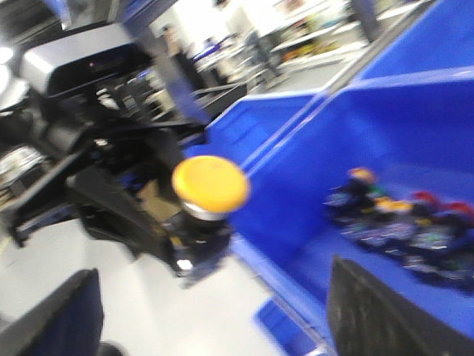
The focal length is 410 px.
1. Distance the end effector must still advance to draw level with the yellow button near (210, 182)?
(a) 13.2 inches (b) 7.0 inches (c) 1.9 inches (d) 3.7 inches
(d)
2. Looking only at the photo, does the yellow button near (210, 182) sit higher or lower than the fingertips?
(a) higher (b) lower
(a)
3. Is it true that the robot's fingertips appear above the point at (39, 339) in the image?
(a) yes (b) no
(a)
